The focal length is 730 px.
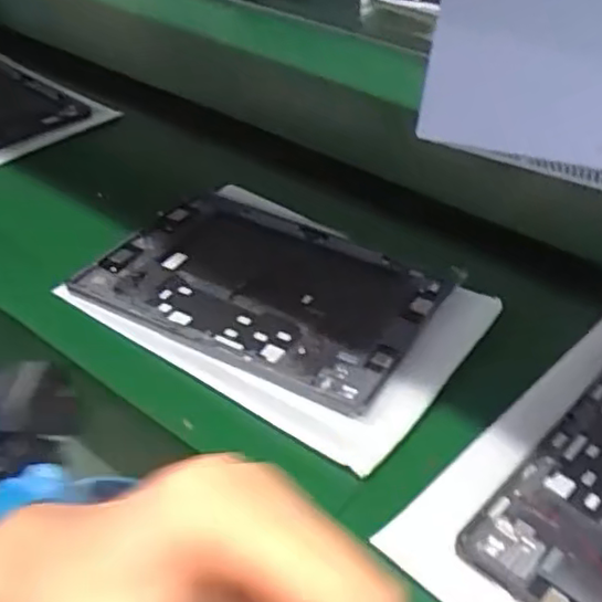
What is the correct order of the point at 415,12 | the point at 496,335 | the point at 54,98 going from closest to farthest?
the point at 496,335
the point at 54,98
the point at 415,12

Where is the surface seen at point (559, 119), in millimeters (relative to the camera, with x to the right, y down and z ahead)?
(167, -117, 469)

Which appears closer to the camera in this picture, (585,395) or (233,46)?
(585,395)

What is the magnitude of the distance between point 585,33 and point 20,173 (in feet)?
1.652

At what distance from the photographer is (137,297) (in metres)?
0.546

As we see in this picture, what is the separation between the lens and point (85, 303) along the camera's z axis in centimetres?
54.1

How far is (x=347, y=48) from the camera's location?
952 millimetres

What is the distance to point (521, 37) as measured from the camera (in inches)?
18.83

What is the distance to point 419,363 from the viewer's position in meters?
0.493

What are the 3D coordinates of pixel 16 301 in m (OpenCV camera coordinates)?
(-0.208, 0.000, 0.535)

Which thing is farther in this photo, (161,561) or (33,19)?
(33,19)

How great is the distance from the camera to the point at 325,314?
0.536 metres

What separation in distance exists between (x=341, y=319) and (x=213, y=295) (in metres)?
0.100

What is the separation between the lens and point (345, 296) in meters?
0.550

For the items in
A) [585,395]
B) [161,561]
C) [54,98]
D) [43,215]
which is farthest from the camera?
[54,98]

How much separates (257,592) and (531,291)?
1.363 ft

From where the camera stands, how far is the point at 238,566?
0.191m

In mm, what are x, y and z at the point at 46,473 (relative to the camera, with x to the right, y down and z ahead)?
(-93, 63, 266)

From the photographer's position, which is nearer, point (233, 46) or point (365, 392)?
point (365, 392)

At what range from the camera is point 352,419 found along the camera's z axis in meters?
0.457

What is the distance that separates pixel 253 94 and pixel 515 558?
814 mm

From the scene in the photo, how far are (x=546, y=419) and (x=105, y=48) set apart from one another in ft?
2.958

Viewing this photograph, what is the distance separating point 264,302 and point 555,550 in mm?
266
